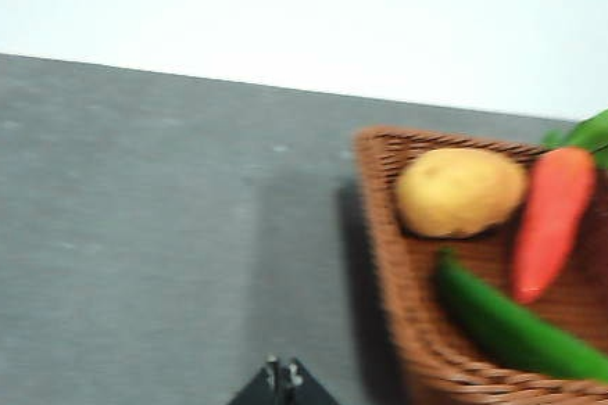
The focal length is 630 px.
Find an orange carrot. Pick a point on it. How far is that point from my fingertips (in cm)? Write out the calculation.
Where the fingertips would meet: pixel (283, 380), depth ≈ 13.3 cm
Orange carrot: pixel (551, 217), depth ≈ 41.0 cm
Forward = object depth - fingertip depth = 41.0 - 13.3 = 27.7 cm
Right of the fingertips ≈ 17.4 cm
Down from the fingertips ≈ -5.0 cm
Distance = √(forward² + right² + down²) = √(27.7² + 17.4² + (-5.0)²) = 33.1 cm
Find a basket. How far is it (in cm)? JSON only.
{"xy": [496, 404], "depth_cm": 23.5}
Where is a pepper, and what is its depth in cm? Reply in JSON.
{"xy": [522, 332], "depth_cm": 31.4}
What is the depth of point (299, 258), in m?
0.41
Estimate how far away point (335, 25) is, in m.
0.69
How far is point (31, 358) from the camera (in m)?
0.30
